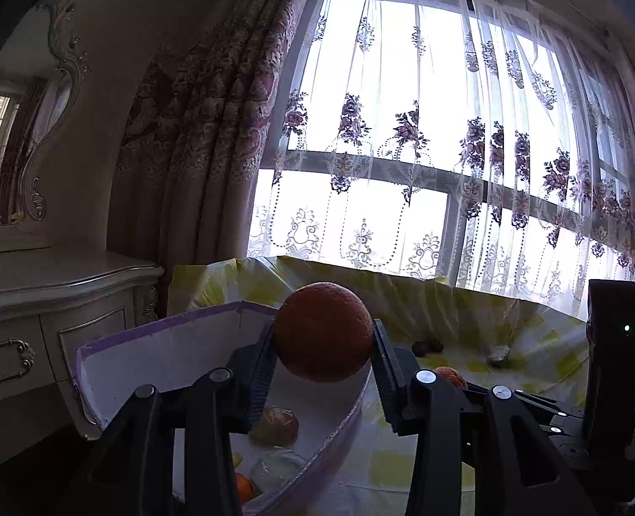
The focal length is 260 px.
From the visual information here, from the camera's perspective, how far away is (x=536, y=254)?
0.63 meters

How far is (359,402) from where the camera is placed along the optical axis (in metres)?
0.23

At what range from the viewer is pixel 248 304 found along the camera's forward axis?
1.410 feet

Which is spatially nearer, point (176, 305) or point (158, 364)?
point (158, 364)

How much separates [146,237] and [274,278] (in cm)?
45.5

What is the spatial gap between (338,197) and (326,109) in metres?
0.31

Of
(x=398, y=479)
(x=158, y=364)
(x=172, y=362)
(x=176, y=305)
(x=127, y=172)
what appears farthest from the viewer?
(x=127, y=172)

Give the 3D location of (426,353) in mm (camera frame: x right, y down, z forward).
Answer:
(268, 235, 570)

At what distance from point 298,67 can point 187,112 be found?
428mm

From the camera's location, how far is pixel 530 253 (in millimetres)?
638

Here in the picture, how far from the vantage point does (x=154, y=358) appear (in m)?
0.28

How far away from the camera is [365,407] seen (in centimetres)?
35.9

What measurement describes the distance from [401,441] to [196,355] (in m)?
0.33

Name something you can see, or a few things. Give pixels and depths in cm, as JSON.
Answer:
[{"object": "purple box", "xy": [155, 354], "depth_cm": 28.3}, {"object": "large orange", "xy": [324, 331], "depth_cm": 10.0}]

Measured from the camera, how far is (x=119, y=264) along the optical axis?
1.626ft

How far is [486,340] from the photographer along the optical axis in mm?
567

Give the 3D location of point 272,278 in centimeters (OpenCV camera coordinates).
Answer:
(-10.1, 4.6, 57.5)
